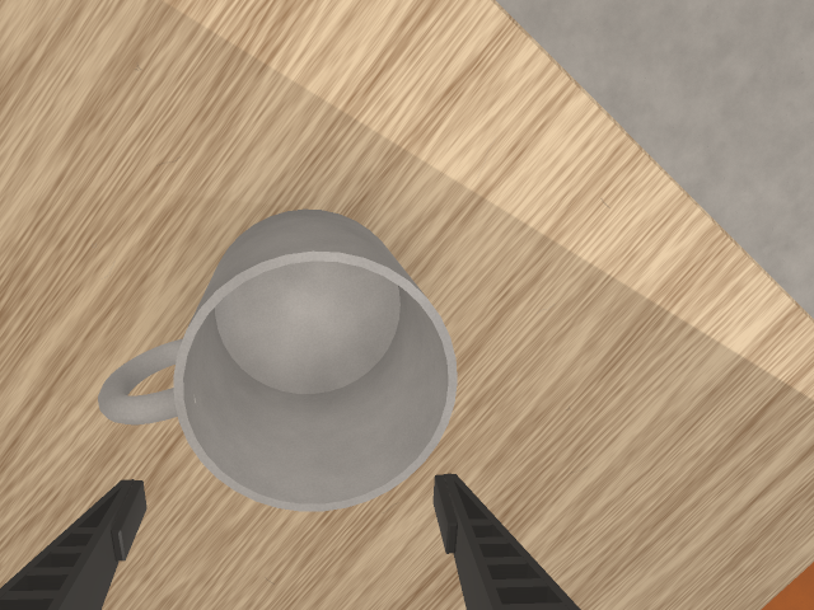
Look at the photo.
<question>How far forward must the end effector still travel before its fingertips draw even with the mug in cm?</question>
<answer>around 12.4cm</answer>
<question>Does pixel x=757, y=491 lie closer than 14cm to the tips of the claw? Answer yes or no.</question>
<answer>no</answer>
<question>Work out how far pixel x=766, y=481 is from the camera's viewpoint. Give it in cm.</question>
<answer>around 33.5cm</answer>
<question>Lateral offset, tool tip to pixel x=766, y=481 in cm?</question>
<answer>25.4cm to the right</answer>
